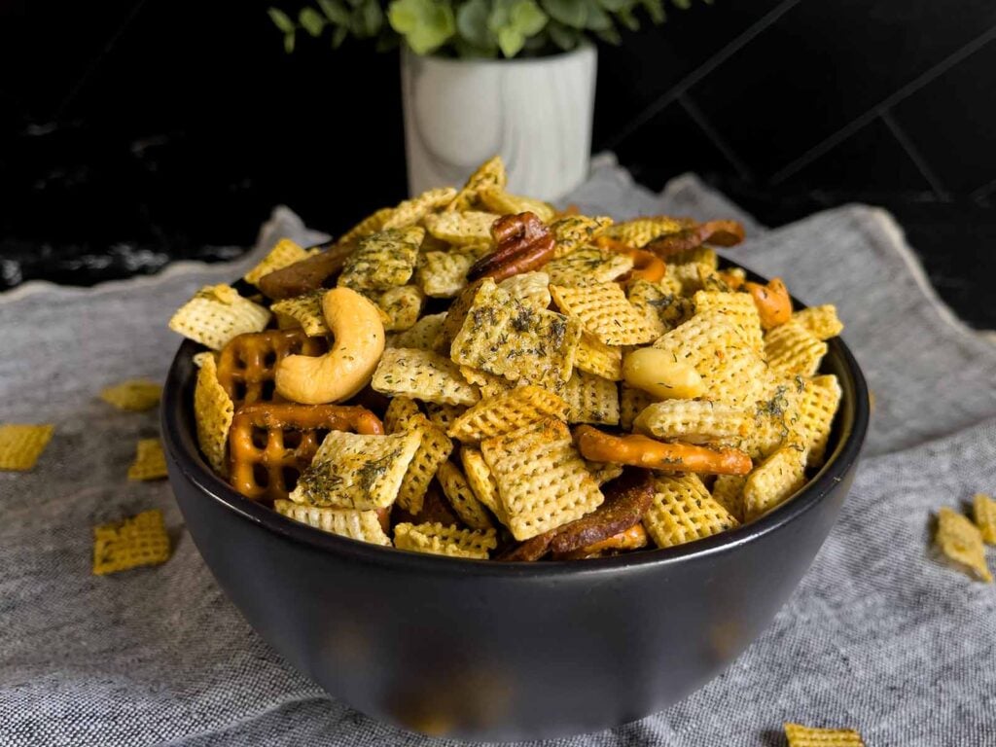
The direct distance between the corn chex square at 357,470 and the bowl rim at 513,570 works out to 4 centimeters.
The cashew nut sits 32 centimeters from the camera.
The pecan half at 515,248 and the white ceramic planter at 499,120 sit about 24 centimeters from each other.
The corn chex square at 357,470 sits 30 centimeters from the camera.
